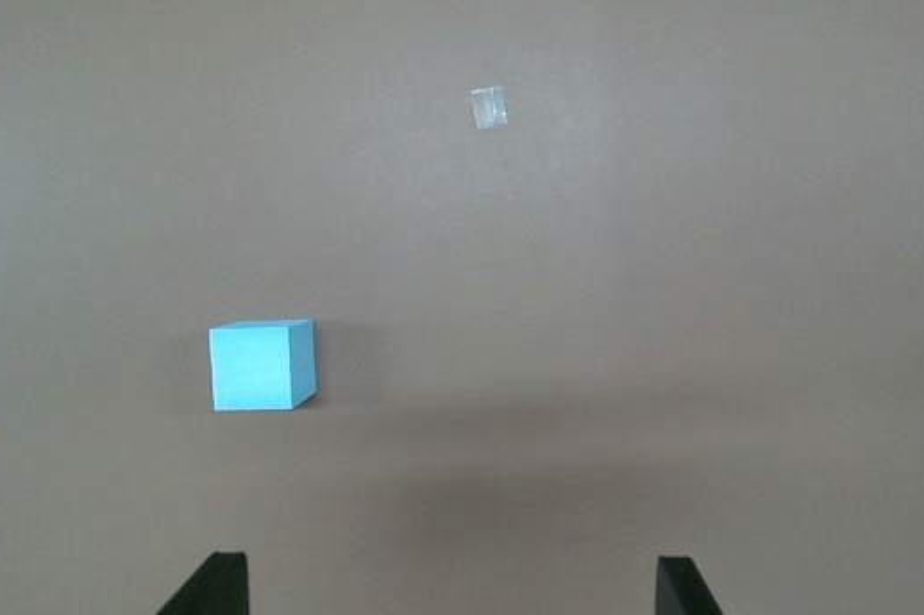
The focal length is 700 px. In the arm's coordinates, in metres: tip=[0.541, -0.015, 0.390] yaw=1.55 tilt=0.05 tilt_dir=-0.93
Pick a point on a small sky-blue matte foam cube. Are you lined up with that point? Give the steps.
Small sky-blue matte foam cube: pixel (261, 358)
Spot straight below the gripper: (505, 328)
Gap right in the image ≈ -0.178 m
Gap up in the image ≈ -0.012 m
Image right, in the arm's axes = (cos(yaw), sin(yaw)) = (cos(1.55), sin(1.55)) = (0.021, 1.000)
Image up, in the arm's axes = (-sin(yaw), cos(yaw)) = (-1.000, 0.021)
Move = gap right × image right + gap up × image up = -0.178 × (0.021, 1.000) + (-0.012) × (-1.000, 0.021) = (0.008, -0.178) m
New position = tip + move = (0.541, -0.015) + (0.008, -0.178) = (0.549, -0.193) m
Distance to move = √(0.008² + (-0.178)²) = 0.178 m
Lined up (within 0.02 m)? 0.178 ≥ 0.02, so no
